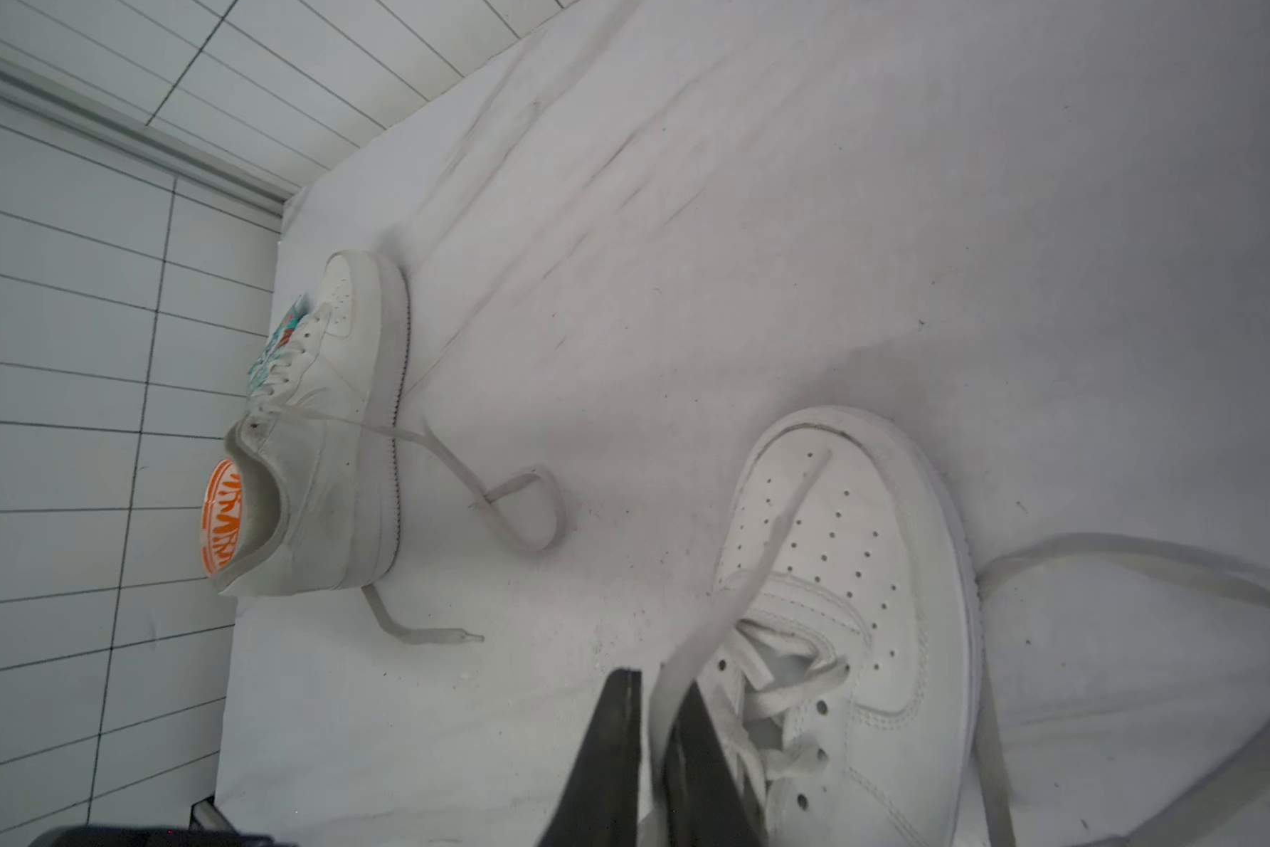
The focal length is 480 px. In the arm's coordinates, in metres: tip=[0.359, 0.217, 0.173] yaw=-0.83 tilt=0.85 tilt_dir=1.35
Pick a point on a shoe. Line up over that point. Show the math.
Shoe: at (319, 471)
Spot straight below the gripper: (781, 623)
Gap right in the image: about -0.356 m
Gap up in the image: about 0.064 m
Image right, in the arm's axes = (cos(yaw), sin(yaw)) = (cos(-0.83), sin(-0.83)) = (0.675, -0.738)
Image up, in the arm's axes = (-sin(yaw), cos(yaw)) = (0.738, 0.675)
Move = gap right * image right + gap up * image up = -0.356 * (0.675, -0.738) + 0.064 * (0.738, 0.675) = (-0.193, 0.306) m
Target = tip + move = (0.359, 0.217) + (-0.193, 0.306) = (0.166, 0.523) m
Length of the move = sqrt((-0.193)^2 + 0.306^2) = 0.362 m
Lined up to begin with (within 0.02 m)? 0.362 >= 0.02, so no
